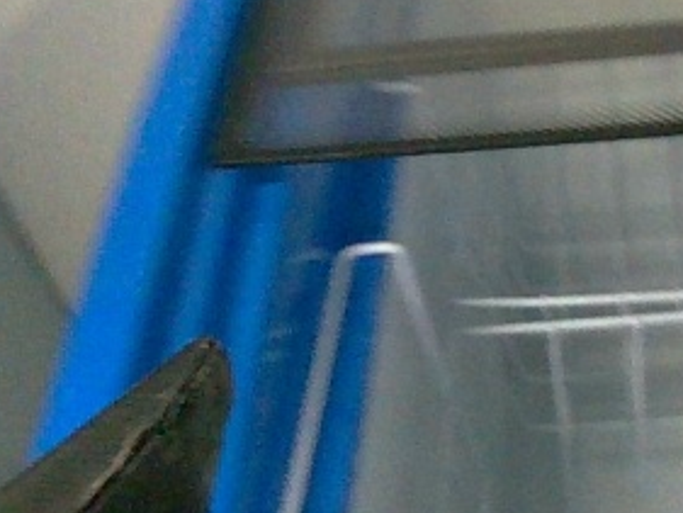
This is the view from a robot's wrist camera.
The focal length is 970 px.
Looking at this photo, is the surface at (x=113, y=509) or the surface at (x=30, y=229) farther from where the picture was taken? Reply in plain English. Of the surface at (x=113, y=509) and the surface at (x=30, y=229), the more distant from the viewpoint is the surface at (x=30, y=229).
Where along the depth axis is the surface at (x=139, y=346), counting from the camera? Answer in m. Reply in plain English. In camera coordinates, the surface at (x=139, y=346) has a depth of 0.261 metres.
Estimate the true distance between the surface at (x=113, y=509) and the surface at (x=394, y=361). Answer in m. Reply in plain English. The Euclidean distance from the surface at (x=113, y=509) to the surface at (x=394, y=361) measures 0.270 metres.
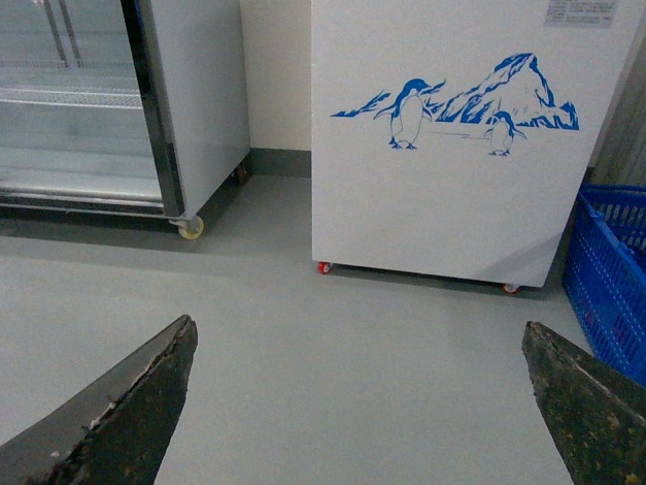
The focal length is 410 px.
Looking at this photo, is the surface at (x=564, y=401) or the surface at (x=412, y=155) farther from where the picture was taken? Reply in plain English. Of the surface at (x=564, y=401) and the surface at (x=412, y=155), the more distant from the viewpoint is the surface at (x=412, y=155).
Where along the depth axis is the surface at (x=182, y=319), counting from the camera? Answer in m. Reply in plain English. In camera coordinates, the surface at (x=182, y=319) has a depth of 0.094 metres.
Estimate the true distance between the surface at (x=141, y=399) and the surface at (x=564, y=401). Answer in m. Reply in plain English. The Euclidean distance from the surface at (x=141, y=399) to the surface at (x=564, y=401) measures 0.084 metres.
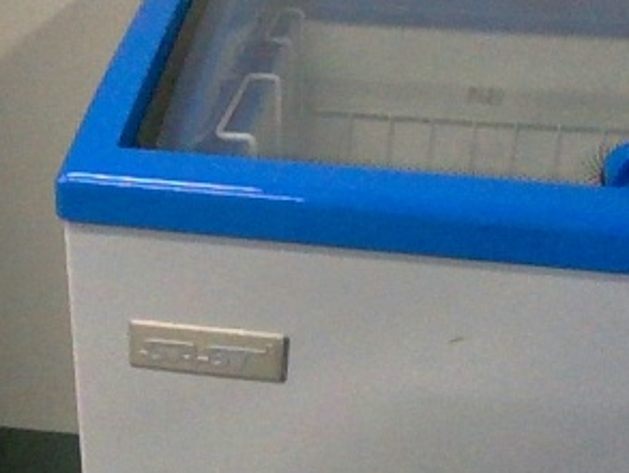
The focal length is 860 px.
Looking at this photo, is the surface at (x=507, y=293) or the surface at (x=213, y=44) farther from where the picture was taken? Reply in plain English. Of the surface at (x=507, y=293) and the surface at (x=213, y=44), the more distant from the viewpoint is the surface at (x=213, y=44).
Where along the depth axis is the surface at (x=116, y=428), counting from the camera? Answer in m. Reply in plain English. In camera coordinates, the surface at (x=116, y=428) has a depth of 0.395 metres.
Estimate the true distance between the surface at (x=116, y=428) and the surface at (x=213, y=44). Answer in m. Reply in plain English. The Euclidean distance from the surface at (x=116, y=428) to the surface at (x=213, y=44) measures 0.228 metres.
